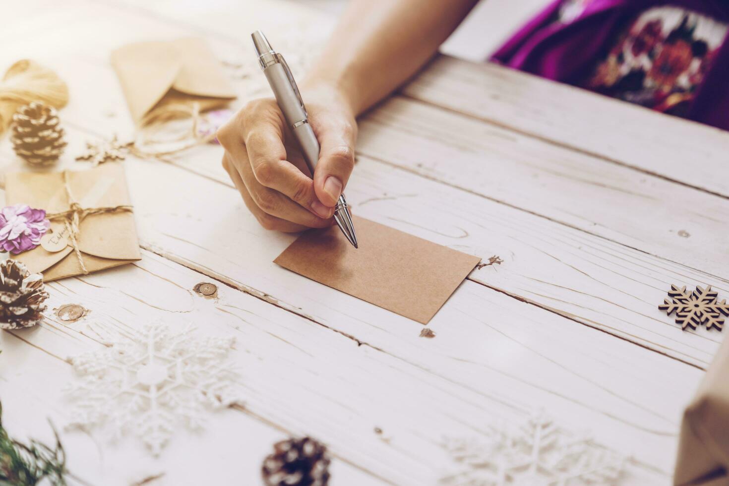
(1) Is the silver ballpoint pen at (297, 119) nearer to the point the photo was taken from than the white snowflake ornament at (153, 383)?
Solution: Nope
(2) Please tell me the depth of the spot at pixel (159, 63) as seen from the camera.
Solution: ~62 centimetres
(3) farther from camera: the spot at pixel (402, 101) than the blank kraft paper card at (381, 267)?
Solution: Yep
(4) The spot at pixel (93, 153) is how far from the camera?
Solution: ~56 centimetres
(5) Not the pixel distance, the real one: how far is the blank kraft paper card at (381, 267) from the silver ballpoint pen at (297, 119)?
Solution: ~10 centimetres
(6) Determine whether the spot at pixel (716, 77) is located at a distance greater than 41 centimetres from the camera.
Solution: Yep
